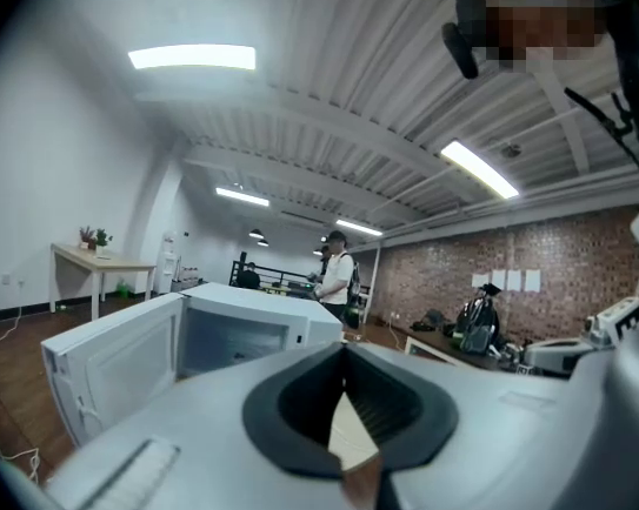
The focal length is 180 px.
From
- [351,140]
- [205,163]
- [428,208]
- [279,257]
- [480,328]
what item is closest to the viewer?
[480,328]

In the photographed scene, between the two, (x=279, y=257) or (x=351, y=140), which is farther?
(x=279, y=257)

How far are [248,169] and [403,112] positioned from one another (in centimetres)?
231.5

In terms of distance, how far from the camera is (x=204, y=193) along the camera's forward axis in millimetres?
3574

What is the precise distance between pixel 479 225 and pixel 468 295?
1129mm

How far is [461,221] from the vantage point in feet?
8.080

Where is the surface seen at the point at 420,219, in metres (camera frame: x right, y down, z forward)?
(2.052, -0.746, 3.237)

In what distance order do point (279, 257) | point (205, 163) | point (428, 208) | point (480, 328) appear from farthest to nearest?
point (279, 257) → point (428, 208) → point (205, 163) → point (480, 328)

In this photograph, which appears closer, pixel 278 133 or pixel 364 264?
pixel 278 133

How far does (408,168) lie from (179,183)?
391.7 cm

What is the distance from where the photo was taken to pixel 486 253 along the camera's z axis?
1.978 metres

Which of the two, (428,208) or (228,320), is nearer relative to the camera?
(228,320)

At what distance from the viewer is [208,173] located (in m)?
3.342

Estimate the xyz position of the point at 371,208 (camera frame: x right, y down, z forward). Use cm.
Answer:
(91.2, -83.5, 300.8)

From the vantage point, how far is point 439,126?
1.324 meters

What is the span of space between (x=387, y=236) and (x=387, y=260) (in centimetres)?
68.5

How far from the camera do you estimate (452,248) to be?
8.600 feet

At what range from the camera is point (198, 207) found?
145.56 inches

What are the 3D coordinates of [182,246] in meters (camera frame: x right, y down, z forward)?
(-2.993, -0.198, 3.413)

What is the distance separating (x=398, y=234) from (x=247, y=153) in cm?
356.2

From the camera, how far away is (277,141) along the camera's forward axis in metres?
2.226

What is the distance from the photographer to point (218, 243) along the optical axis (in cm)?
471.9

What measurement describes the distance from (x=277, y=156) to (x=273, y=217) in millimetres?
2248
